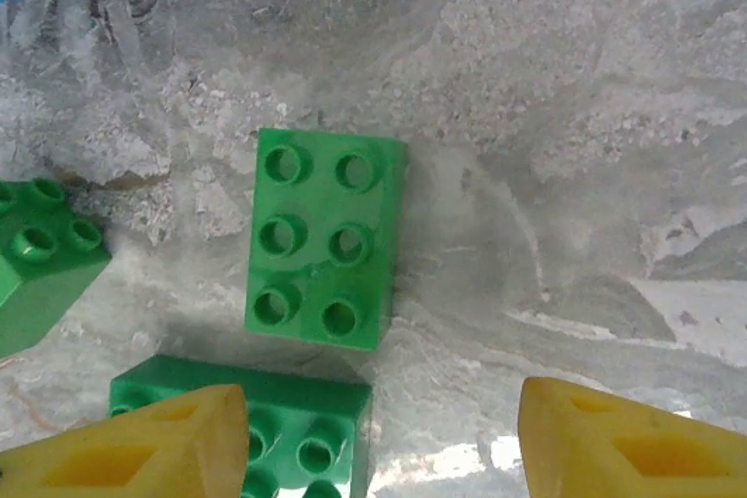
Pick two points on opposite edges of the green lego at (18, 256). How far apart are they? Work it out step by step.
True span ~ 4.7 cm
Edges: (18, 183), (18, 350)
Span in pixels = 350 - 183 = 167 px
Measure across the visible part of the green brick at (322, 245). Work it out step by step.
True span ~ 4.7 cm
Edges: (313, 341), (334, 134)
Span in pixels = sqrt((334 - 313)**2 + (341 - 134)**2) = 208 px
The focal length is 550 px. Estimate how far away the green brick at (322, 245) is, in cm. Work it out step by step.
Distance from the camera = focal length * true span / span in pixels = 550 * 4.7 / 208 = 12.4 cm
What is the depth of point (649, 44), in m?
0.125
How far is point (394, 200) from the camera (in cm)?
12.6
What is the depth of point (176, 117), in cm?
14.9
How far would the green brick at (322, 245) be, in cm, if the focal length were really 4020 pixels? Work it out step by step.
Distance from the camera = focal length * true span / span in pixels = 4020 * 4.7 / 208 = 90.8 cm
